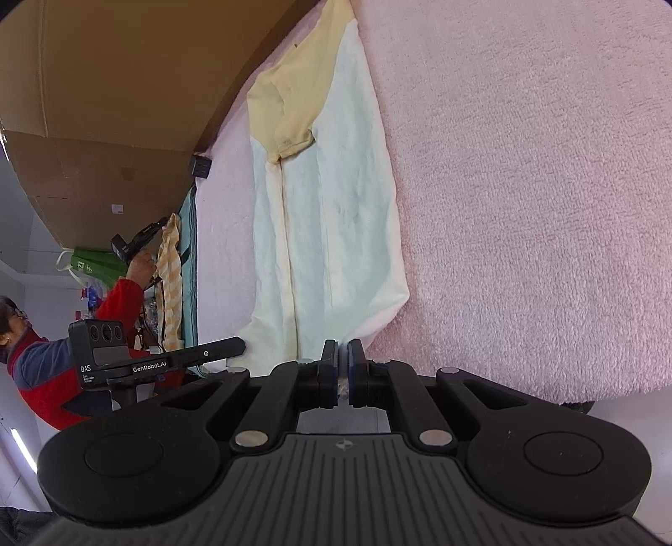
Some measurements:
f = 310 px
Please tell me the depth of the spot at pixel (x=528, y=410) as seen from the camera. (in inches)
About 2.4 in
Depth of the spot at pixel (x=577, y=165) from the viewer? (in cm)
About 10.9 cm
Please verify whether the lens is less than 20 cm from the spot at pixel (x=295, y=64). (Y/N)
N
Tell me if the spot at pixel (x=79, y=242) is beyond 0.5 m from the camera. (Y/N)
Y
